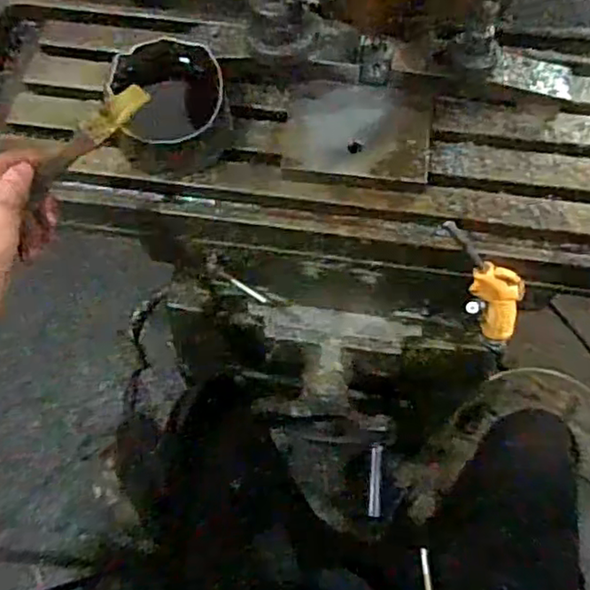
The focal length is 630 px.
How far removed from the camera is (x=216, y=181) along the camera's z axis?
56.3 centimetres

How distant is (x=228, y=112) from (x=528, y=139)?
0.28 m

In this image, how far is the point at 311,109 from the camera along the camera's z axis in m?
0.59

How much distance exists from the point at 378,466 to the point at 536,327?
85.0 cm

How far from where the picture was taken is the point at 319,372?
685 millimetres

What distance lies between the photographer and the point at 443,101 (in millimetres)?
577

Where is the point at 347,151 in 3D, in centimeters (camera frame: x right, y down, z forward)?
(4.7, -12.8, 55.7)

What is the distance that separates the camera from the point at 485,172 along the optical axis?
0.57 metres

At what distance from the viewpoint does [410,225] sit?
56.2cm

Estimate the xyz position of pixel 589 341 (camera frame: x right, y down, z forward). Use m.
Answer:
(0.668, 0.105, 1.428)

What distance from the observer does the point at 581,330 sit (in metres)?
1.43

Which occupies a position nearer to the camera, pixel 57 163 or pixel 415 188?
pixel 57 163

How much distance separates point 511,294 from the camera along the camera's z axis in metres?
0.56

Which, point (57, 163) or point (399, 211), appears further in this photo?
point (399, 211)

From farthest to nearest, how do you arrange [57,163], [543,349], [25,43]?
[543,349]
[25,43]
[57,163]

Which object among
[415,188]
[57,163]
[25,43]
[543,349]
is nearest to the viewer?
[57,163]

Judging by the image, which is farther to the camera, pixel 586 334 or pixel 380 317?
pixel 586 334

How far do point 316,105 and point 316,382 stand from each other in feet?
0.95

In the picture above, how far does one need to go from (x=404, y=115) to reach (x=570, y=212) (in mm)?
173

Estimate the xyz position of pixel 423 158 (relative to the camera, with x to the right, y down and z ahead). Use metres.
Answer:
(0.114, -0.122, 0.557)

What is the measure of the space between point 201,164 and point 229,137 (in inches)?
1.38

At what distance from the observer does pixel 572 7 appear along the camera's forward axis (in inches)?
24.49

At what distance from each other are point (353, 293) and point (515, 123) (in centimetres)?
23.9
